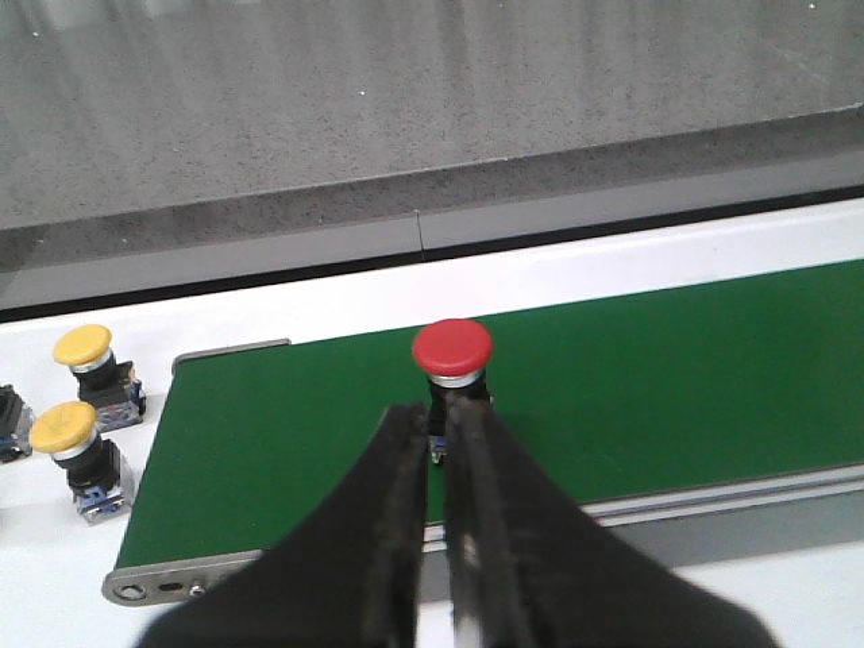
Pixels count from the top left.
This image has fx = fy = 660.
**Question:** Planning a pinch grasp: is the round red button cap at (454, 347) narrower than the 2 centimetres finger gap? Yes or no?
**Answer:** No.

**Question:** Along the viewing direction, how far away is the round red button cap at (454, 347) (centimetres)? Say it as you would aloud.
**Answer:** Thirty-three centimetres.

